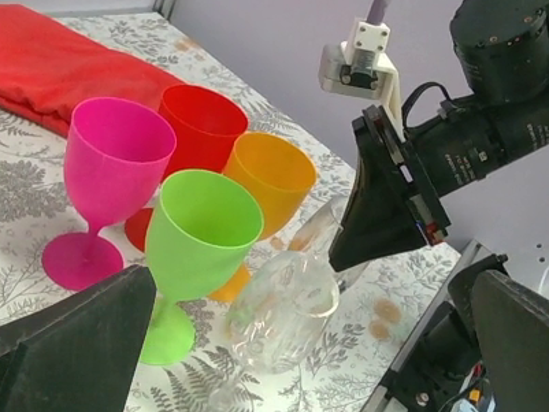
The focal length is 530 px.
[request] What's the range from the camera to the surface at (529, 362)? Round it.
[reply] 4 inches
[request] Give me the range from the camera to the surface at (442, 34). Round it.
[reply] 32 inches
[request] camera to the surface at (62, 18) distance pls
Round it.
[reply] 34 inches
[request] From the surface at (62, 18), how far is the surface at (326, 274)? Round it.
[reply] 27 inches
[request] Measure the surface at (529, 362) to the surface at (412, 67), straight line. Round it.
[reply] 32 inches
